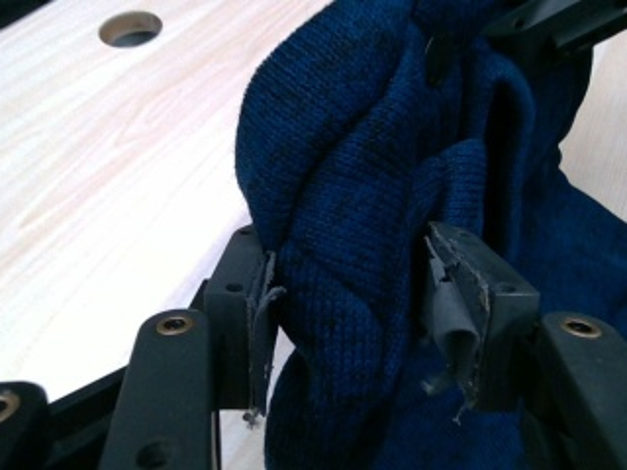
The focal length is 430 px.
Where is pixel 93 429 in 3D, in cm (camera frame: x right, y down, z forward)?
(-3.2, 2.8, 6.1)

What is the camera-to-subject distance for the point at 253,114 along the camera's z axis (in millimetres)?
85

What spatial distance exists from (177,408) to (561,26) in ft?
0.42

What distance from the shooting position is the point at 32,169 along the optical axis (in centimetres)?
26.2

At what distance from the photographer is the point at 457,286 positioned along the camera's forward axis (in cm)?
8.5

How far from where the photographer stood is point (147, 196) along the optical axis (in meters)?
0.25

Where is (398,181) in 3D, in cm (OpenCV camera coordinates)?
(1.8, -1.1, 8.8)

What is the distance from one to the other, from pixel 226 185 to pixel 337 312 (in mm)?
187

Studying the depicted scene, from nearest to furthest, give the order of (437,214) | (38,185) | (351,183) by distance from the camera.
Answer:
(351,183) < (437,214) < (38,185)

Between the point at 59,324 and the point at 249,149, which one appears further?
the point at 59,324

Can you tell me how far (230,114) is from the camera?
0.29 m

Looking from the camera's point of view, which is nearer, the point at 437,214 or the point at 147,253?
the point at 437,214

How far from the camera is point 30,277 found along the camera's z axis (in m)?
0.22

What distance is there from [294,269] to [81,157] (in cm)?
23.7

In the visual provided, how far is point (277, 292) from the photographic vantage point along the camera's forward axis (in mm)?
86

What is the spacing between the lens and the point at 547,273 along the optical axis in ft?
0.73

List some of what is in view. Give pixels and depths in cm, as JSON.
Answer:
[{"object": "knit", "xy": [349, 282], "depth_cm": 8.6}]
